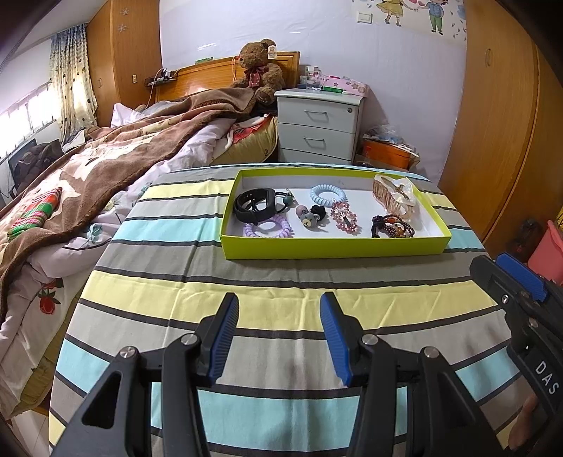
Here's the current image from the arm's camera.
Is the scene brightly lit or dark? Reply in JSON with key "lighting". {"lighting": "brightly lit"}
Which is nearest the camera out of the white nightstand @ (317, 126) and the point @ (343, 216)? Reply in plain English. The point @ (343, 216), it seems.
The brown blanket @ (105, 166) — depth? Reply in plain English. The brown blanket @ (105, 166) sits about 544mm away.
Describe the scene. A bedroom with a striped table in front, holding a yellow-green rimmed tray of hair ties and other small accessories. Behind it are a bed with a brown blanket, a teddy bear and a light grey nightstand with drawers. Black gripper parts with some blue pieces show at the bottom and right edges.
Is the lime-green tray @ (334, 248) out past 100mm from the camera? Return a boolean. true
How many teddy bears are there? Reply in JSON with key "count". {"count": 1}
